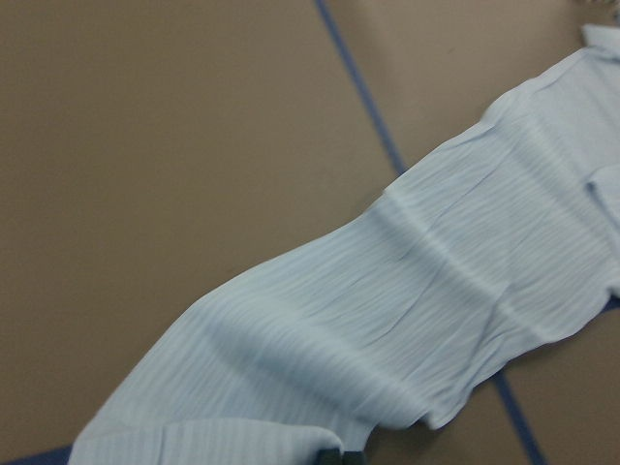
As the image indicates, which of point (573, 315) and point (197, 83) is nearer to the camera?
point (573, 315)

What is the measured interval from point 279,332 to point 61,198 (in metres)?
0.160

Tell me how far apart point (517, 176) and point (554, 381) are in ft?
0.547

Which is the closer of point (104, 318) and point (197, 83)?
point (104, 318)

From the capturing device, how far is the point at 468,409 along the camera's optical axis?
0.253 metres

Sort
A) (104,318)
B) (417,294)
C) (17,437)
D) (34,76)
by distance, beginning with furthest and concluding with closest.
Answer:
(34,76), (417,294), (104,318), (17,437)

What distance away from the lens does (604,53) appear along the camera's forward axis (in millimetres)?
507

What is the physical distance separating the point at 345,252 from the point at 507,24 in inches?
14.89

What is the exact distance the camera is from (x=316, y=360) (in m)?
0.248

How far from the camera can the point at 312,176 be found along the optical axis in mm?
327

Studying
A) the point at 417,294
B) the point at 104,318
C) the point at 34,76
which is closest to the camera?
the point at 104,318

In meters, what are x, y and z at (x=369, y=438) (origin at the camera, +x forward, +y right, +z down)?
(0.236, 0.031, 0.107)

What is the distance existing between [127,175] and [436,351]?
0.742ft

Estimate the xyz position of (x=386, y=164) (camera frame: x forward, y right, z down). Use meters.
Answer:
(0.348, 0.058, -0.055)

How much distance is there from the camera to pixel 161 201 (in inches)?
11.51

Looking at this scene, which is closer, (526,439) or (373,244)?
(526,439)

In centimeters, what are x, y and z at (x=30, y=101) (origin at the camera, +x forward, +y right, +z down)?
(32.0, -19.9, -9.5)

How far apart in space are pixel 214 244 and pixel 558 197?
0.274 meters

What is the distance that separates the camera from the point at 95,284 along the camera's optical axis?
0.834ft

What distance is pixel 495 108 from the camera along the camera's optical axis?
41.1cm

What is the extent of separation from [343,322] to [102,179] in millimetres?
180

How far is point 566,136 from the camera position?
0.409 m

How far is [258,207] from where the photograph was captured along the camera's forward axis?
0.995 ft
